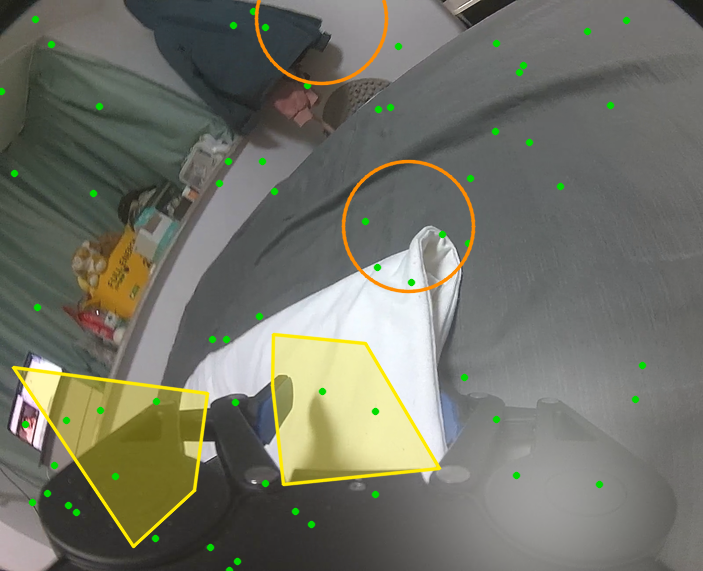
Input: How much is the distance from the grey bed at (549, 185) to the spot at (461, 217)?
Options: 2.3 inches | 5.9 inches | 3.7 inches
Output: 2.3 inches
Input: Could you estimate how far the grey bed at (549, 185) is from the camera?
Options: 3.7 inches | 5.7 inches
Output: 5.7 inches
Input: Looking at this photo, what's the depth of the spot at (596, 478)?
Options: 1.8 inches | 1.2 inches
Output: 1.8 inches
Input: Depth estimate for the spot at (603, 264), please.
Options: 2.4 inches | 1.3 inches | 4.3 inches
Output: 4.3 inches
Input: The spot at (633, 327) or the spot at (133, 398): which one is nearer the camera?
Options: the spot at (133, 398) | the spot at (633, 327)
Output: the spot at (633, 327)
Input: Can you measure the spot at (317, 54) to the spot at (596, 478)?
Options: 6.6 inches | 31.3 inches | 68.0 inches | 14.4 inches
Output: 68.0 inches
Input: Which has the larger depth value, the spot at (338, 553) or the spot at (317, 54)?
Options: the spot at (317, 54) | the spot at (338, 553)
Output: the spot at (317, 54)
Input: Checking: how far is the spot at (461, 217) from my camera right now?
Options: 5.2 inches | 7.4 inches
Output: 7.4 inches
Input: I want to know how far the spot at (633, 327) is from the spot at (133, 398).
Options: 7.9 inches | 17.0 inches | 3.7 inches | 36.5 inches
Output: 36.5 inches
